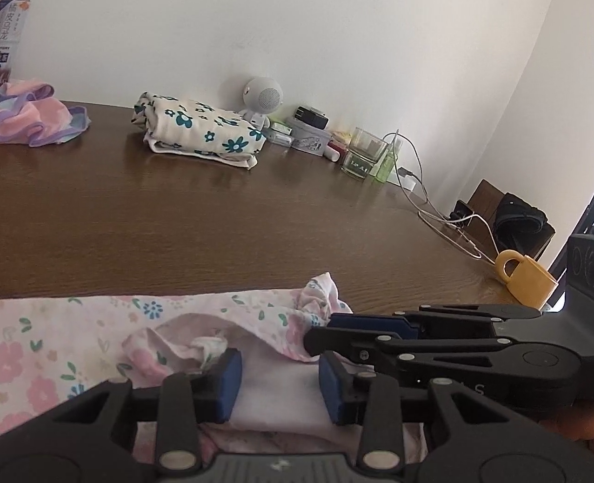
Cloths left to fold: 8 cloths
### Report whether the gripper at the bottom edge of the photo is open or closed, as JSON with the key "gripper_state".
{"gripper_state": "open"}

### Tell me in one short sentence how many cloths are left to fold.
There are 8 cloths left to fold.

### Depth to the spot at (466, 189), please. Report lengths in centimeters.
That's 155.0 centimetres.

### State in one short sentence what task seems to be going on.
Two grippers seem to be handling a piece of cloth on a table, perhaps to fold it.

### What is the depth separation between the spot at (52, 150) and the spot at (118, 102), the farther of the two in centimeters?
The spot at (118, 102) is farther by 26.1 centimetres.

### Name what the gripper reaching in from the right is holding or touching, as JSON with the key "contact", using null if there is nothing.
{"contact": "pink floral cloth"}

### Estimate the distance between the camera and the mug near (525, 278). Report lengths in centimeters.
Looks like 56.1 centimetres.

